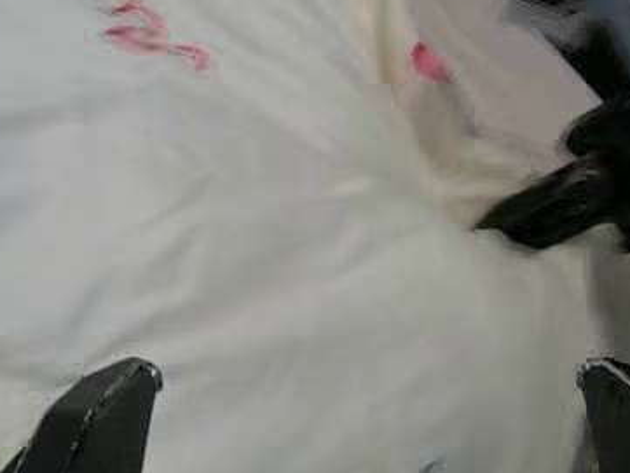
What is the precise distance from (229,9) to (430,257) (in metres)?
0.158

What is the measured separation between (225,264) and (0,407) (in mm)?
83

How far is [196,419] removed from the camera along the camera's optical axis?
19.4cm

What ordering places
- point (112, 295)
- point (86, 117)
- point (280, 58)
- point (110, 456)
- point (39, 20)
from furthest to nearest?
point (280, 58), point (39, 20), point (86, 117), point (112, 295), point (110, 456)

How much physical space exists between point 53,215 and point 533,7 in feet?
0.639

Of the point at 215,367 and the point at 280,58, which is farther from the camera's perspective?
the point at 280,58

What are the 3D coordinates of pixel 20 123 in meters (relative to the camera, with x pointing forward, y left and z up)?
(0.229, 0.093, 0.036)

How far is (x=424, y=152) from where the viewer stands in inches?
13.79

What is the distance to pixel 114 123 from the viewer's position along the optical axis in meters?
0.249

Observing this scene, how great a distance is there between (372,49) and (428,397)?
224 mm

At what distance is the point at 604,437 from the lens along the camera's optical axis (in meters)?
0.102

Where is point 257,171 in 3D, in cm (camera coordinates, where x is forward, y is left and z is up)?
(26.5, 2.1, 2.3)

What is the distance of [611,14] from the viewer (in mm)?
271

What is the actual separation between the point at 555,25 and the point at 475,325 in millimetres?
122

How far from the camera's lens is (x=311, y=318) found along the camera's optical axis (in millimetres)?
232

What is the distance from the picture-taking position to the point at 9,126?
0.226m

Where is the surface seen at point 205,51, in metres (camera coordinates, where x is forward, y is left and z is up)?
(0.310, 0.047, 0.078)

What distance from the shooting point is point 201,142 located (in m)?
0.264

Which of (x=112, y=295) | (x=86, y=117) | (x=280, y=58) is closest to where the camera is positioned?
(x=112, y=295)

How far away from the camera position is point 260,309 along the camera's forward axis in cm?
22.4

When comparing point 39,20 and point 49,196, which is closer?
point 49,196

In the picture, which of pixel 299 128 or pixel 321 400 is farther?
pixel 299 128

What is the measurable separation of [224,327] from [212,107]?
104 mm
